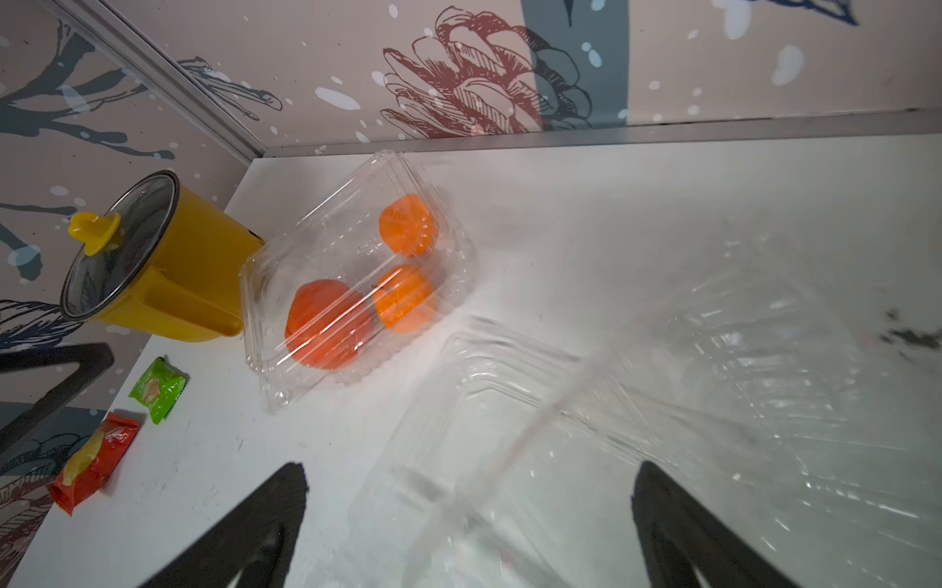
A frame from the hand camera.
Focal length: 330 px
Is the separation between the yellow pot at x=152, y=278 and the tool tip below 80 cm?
Yes.
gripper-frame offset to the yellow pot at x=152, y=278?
Left by 30.0 cm, down by 4.1 cm, forward by 21.7 cm.
